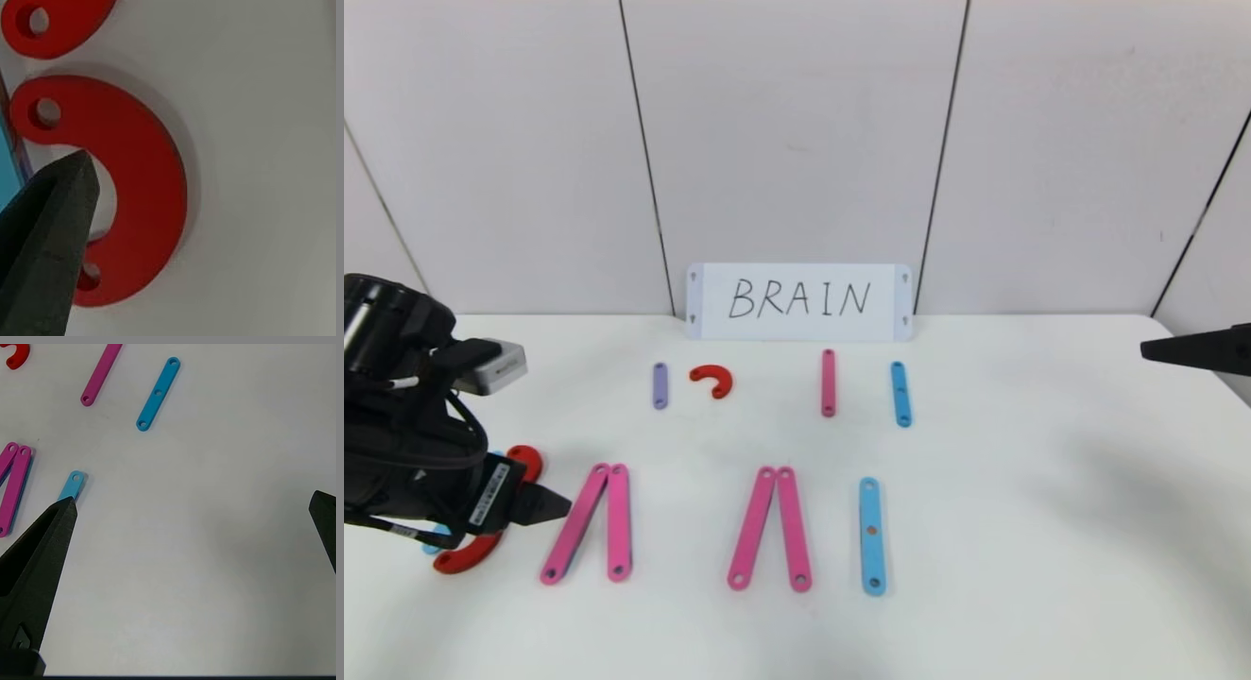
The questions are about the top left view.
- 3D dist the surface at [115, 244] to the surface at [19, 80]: 5.7 cm
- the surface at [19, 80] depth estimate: 22.1 cm
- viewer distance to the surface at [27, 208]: 11.0 cm
